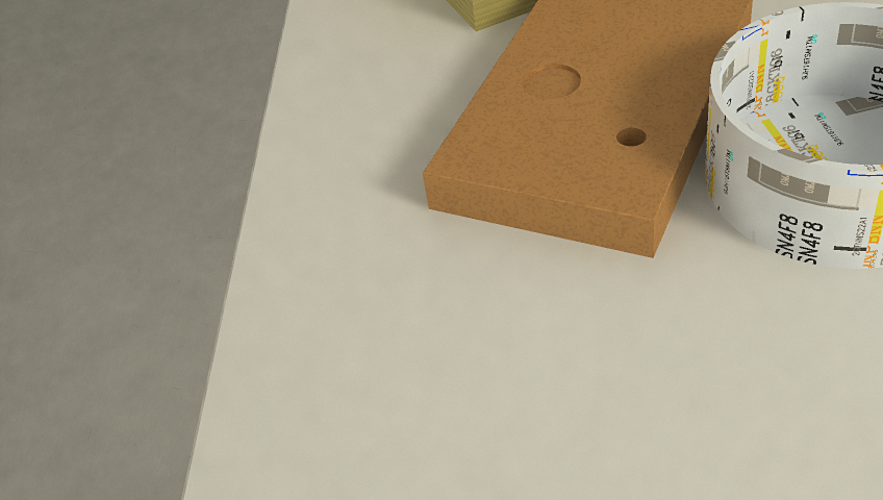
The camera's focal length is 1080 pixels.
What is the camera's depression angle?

44°.

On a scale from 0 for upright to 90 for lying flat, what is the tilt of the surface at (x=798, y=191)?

0°.

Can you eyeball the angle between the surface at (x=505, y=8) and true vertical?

0°.

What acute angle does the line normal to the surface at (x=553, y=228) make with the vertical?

90°.

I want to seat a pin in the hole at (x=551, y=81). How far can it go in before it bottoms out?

0.3 centimetres.

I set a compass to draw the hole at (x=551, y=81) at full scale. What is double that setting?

3.2 centimetres.

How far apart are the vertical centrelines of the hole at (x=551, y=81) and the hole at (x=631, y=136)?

6.6 centimetres.

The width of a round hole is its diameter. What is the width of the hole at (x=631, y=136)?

1.5 centimetres.

